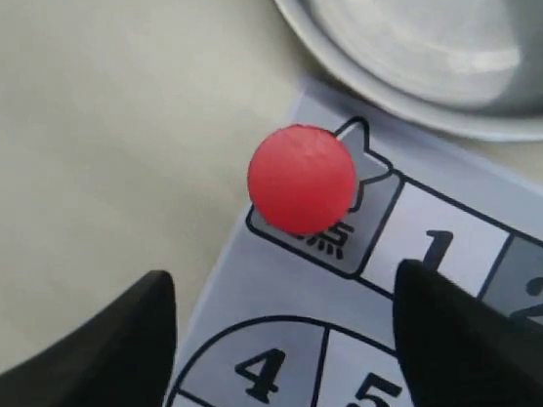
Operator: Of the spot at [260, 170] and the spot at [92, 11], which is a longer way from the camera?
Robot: The spot at [92, 11].
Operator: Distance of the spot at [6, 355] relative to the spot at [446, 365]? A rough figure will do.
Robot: 20 cm.
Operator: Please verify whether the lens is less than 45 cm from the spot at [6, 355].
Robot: Yes.
